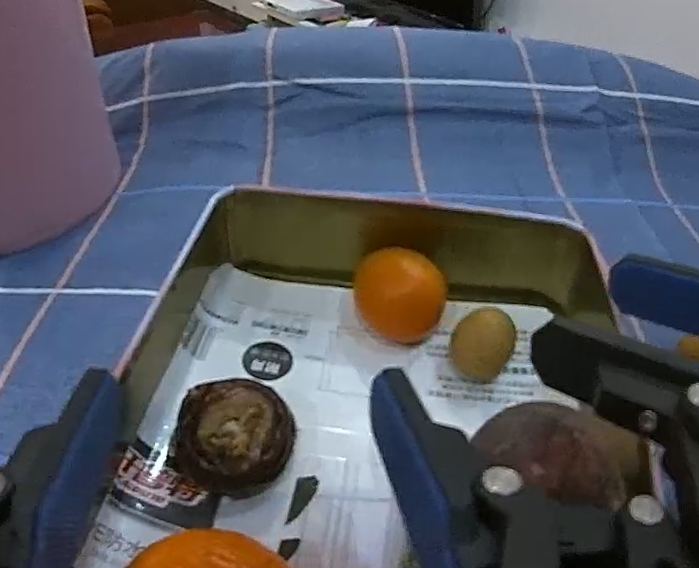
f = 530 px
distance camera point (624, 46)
116.8 centimetres.
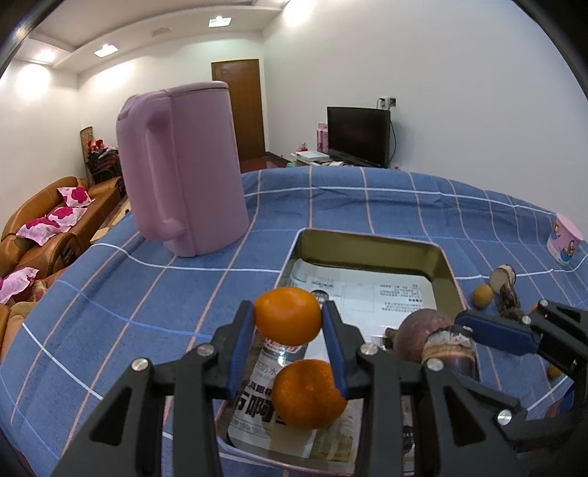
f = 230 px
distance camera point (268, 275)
24.1 centimetres.
